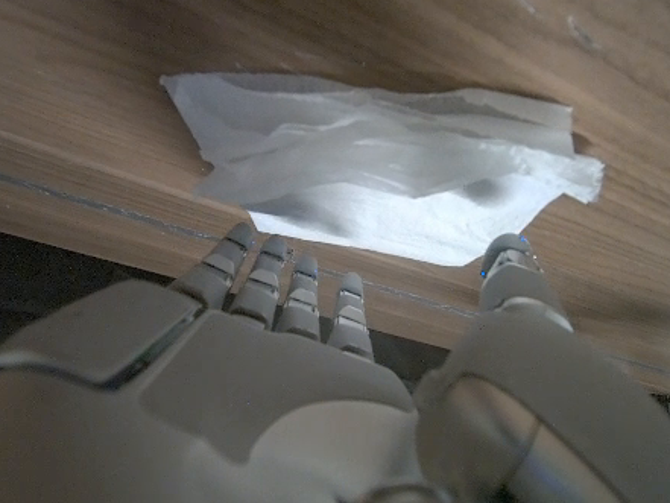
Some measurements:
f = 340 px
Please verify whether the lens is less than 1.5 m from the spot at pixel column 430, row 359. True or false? true
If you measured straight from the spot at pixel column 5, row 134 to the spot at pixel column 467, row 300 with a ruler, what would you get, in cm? around 36.7 cm
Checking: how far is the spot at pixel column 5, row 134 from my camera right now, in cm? around 19.2 cm
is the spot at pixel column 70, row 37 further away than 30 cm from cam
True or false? false
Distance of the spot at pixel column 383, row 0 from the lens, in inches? around 3.6 in
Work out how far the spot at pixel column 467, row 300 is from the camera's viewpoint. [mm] around 335 mm
